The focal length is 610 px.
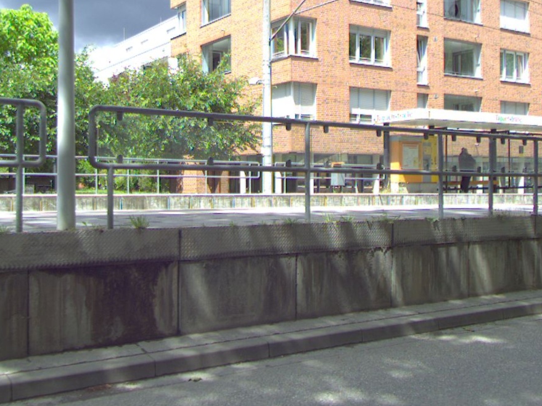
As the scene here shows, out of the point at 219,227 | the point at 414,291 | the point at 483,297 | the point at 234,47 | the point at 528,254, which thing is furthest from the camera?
the point at 234,47

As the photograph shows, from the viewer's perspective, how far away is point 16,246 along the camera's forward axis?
4.01 m

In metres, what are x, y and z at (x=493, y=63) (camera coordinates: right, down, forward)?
(11.94, -7.36, 34.68)

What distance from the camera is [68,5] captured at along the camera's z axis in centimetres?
428

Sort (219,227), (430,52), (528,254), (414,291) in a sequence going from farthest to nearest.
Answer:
1. (430,52)
2. (528,254)
3. (414,291)
4. (219,227)

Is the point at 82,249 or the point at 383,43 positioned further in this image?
the point at 383,43

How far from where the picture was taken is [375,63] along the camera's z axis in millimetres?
29225

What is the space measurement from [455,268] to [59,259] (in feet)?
14.6

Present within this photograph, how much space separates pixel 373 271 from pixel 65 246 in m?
3.14

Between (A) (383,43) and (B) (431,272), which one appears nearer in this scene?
(B) (431,272)

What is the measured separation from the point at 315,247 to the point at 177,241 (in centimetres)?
146

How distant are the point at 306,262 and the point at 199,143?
1660cm

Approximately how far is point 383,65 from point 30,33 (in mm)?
18528

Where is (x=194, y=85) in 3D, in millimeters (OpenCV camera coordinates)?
(-2928, -4284, 22733)

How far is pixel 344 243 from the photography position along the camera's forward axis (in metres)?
5.82

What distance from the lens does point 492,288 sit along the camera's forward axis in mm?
7342

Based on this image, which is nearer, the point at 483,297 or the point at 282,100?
the point at 483,297

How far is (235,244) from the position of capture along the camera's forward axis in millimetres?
5131

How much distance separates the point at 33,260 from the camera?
4.07 m

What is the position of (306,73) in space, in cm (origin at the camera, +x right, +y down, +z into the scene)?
(149, -546, 2670)

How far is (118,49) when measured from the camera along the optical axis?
196 ft

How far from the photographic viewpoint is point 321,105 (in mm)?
27223

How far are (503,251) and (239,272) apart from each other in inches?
147
